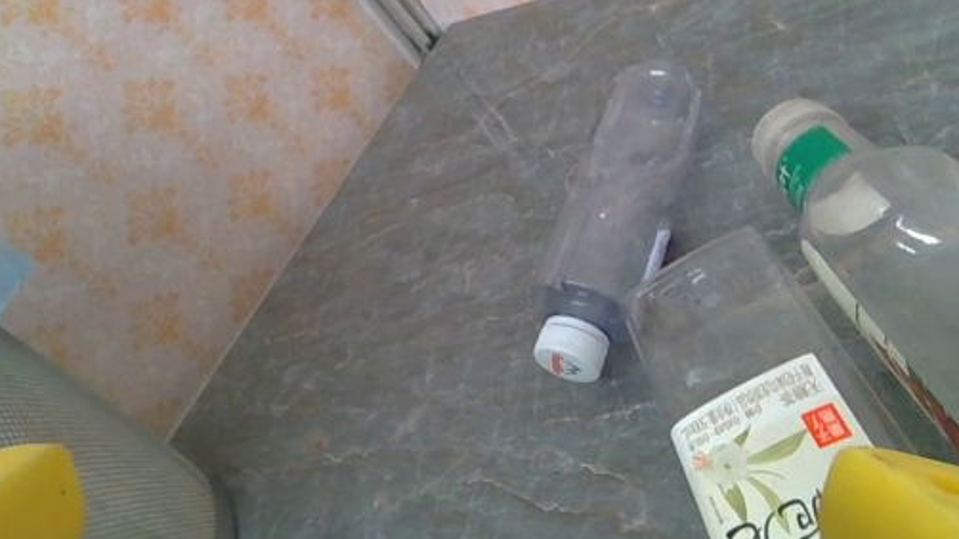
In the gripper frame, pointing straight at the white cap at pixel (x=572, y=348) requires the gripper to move down.
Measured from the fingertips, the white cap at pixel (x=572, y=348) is 24.9 centimeters away.
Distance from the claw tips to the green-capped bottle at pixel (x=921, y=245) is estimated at 21.6 centimeters.
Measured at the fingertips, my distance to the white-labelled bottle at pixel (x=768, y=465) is 18.1 centimeters.
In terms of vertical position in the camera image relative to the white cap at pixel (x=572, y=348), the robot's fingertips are further down.
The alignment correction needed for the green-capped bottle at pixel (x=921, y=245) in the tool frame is 15.5 centimeters right and 4.7 centimeters down.
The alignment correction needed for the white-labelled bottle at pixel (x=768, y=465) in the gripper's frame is 10.1 centimeters right and 10.6 centimeters down.
